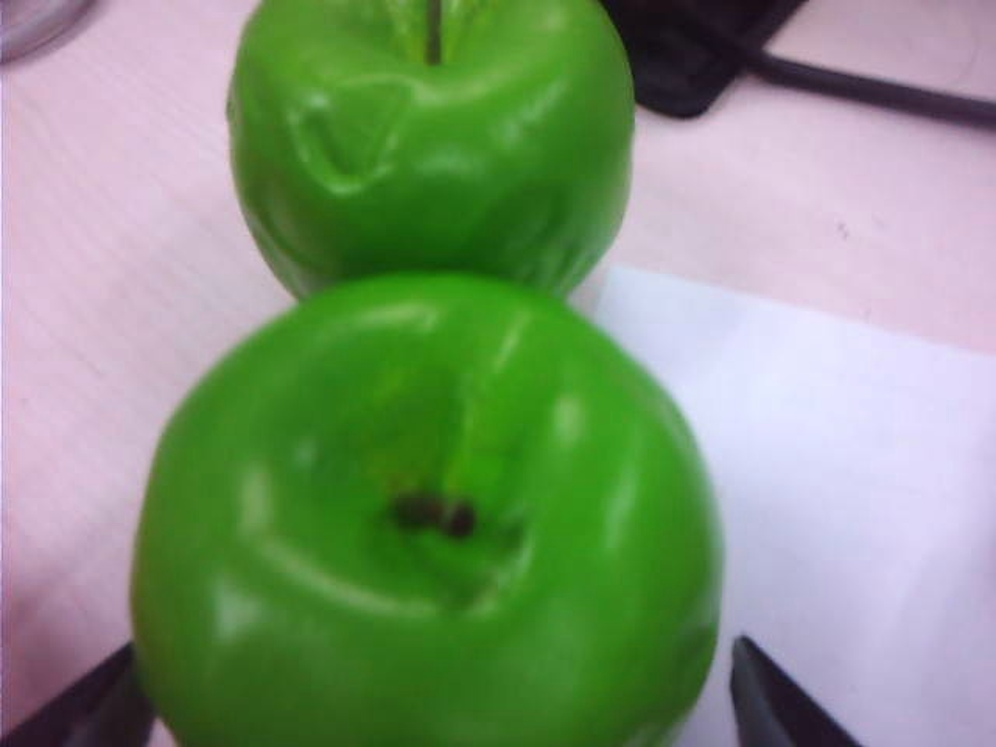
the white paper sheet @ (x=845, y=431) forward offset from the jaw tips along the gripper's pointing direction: 2.5in.
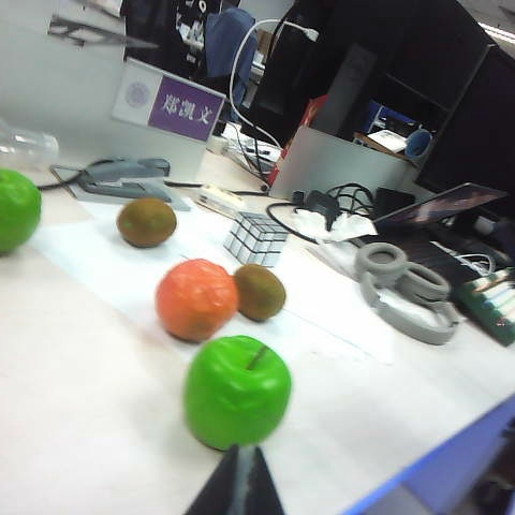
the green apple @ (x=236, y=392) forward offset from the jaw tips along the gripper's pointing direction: 7.2in.
